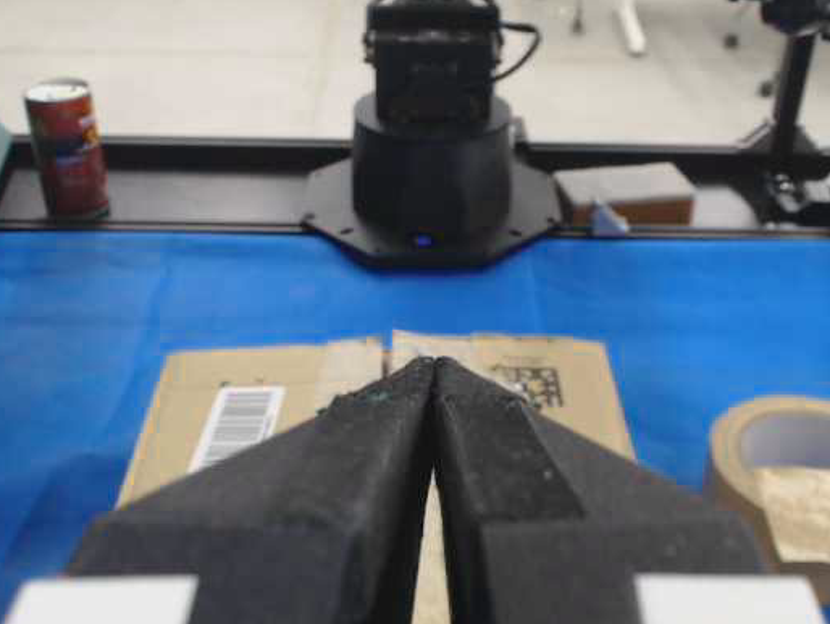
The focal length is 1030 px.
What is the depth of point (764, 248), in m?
0.805
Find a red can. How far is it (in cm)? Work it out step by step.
Location: (67, 146)
Edges: (54, 82), (82, 220)
Span in the image = √((82 − 54)² + (220 − 82)²) = 141 px
Actual span ≈ 11.3 cm
Depth = focal length × actual span ÷ span in the image = 1030 × 11.3 ÷ 141 = 82.5 cm
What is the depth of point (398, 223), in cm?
79.2
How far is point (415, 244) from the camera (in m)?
0.777
